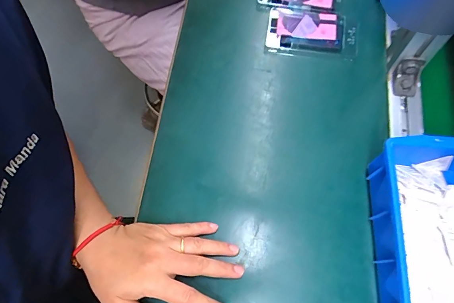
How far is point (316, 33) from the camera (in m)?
0.440
